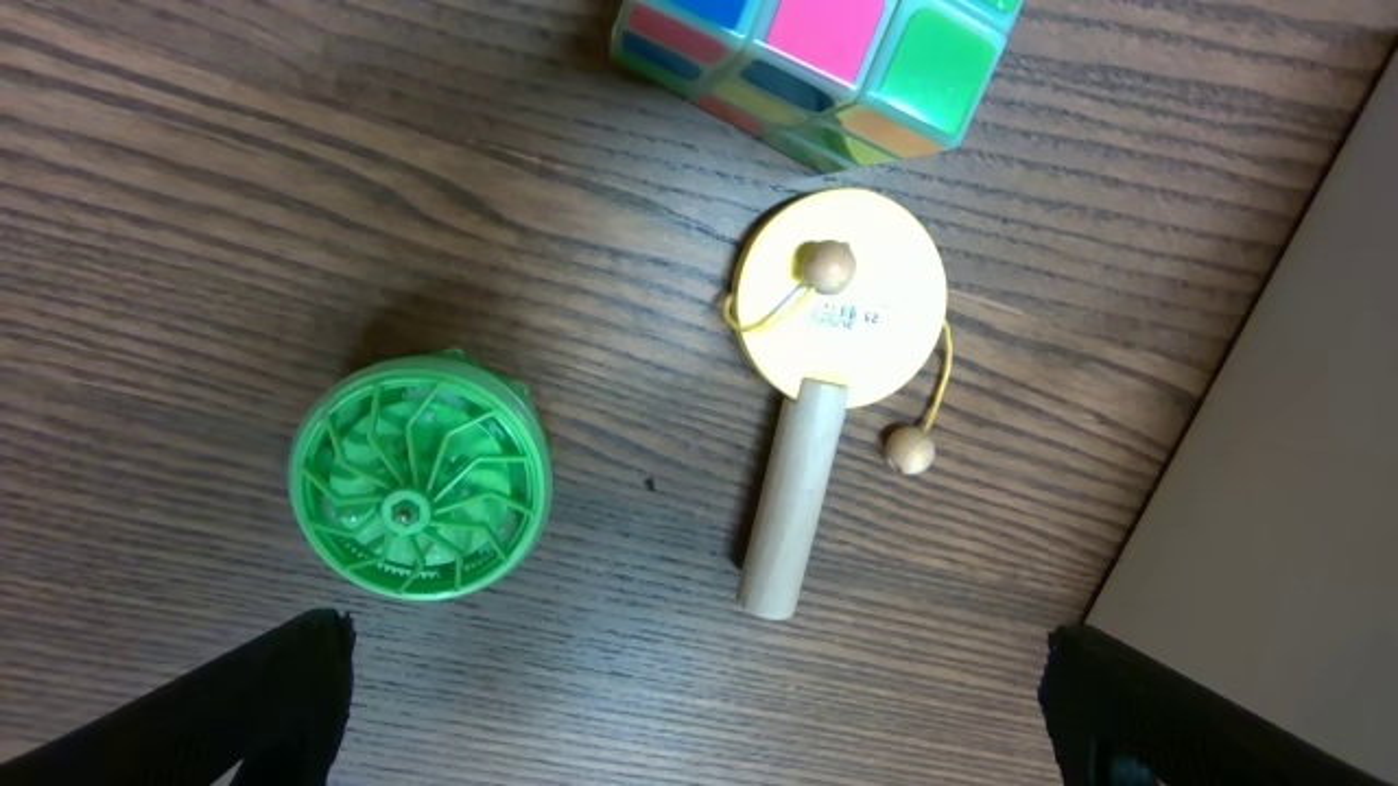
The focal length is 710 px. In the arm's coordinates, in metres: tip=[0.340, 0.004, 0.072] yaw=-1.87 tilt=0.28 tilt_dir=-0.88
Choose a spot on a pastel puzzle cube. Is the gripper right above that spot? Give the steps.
Pastel puzzle cube: pixel (846, 77)
Spot straight below the gripper: (646, 459)
Gap right in the image ≈ 0.025 m
Gap up in the image ≈ 0.077 m
Image right, in the arm's axes = (cos(yaw), sin(yaw)) = (cos(-1.87), sin(-1.87)) = (-0.295, -0.956)
Image up, in the arm's axes = (-sin(yaw), cos(yaw)) = (0.956, -0.295)
Move = gap right × image right + gap up × image up = 0.025 × (-0.295, -0.956) + 0.077 × (0.956, -0.295) = (0.066, -0.047) m
New position = tip + move = (0.340, 0.004) + (0.066, -0.047) = (0.406, -0.043) m
Distance to move = √(0.066² + (-0.047)²) = 0.081 m
Lined up (within 0.02 m)? 0.081 ≥ 0.02, so no
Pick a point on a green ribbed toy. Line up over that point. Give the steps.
Green ribbed toy: pixel (420, 479)
Spot straight below the gripper: (646, 459)
Gap right in the image ≈ -0.047 m
Gap up in the image ≈ 0.005 m (measured in the arm's xy plane; from this camera angle, the point appears below the landing spot)
Image right, in the arm's axes = (cos(yaw), sin(yaw)) = (cos(-1.87), sin(-1.87)) = (-0.295, -0.956)
Image up, in the arm's axes = (-sin(yaw), cos(yaw)) = (0.956, -0.295)
Move = gap right × image right + gap up × image up = -0.047 × (-0.295, -0.956) + 0.005 × (0.956, -0.295) = (0.019, 0.043) m
New position = tip + move = (0.340, 0.004) + (0.019, 0.043) = (0.359, 0.047) m
Distance to move = √(0.019² + 0.043²) = 0.047 m
Already lined up (within 0.02 m)? 0.047 ≥ 0.02, so no
